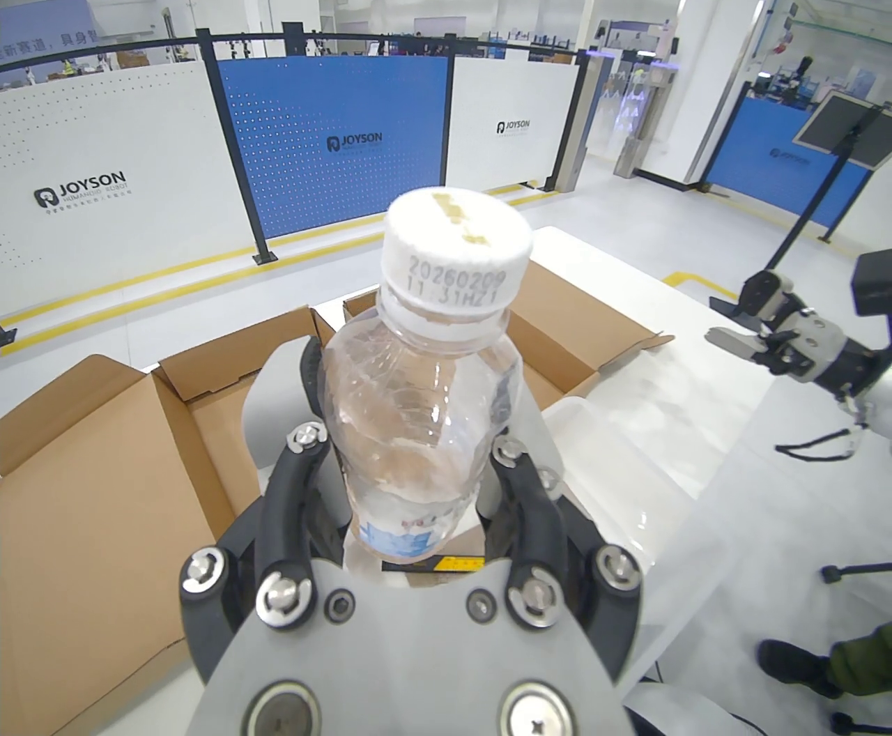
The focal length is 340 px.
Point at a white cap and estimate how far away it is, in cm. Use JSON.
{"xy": [456, 249], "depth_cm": 6.7}
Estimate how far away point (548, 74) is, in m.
2.779
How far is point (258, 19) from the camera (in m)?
1.511
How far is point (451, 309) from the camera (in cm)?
7.5
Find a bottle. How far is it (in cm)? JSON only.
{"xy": [422, 374], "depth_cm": 9.0}
